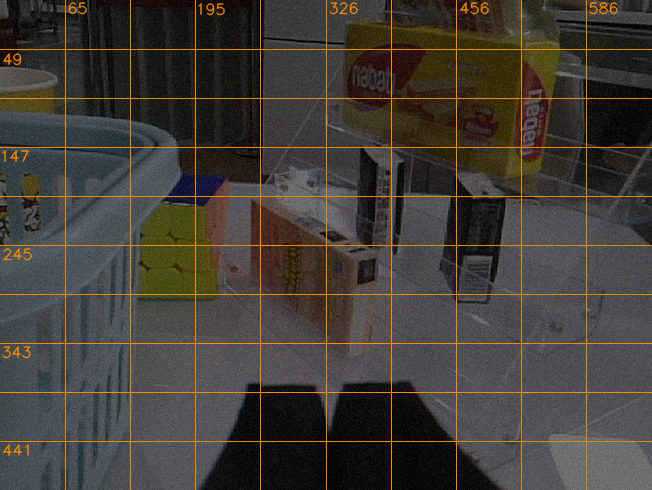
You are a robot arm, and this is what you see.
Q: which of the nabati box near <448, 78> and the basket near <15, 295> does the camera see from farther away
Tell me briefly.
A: The nabati box is the more distant one.
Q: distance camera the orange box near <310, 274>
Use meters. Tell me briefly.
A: 0.515 m, roughly.
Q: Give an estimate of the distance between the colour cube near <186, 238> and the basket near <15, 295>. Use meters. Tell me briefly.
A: Close to 0.356 m.
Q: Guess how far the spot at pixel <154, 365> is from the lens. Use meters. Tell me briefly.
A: That's 0.481 m.
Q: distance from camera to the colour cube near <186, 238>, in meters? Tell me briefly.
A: The camera is 0.551 m from the colour cube near <186, 238>.
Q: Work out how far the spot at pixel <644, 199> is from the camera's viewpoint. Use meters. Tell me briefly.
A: Around 0.393 m.
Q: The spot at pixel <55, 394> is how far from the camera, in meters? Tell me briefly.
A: 0.259 m.
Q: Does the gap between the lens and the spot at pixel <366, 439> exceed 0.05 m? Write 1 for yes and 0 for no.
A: 1
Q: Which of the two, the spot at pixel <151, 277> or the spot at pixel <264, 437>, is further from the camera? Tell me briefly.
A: Farther: the spot at pixel <151, 277>
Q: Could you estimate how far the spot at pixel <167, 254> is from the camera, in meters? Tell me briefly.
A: About 0.558 m.
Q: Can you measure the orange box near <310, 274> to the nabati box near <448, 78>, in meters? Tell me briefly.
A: They're about 0.179 m apart.
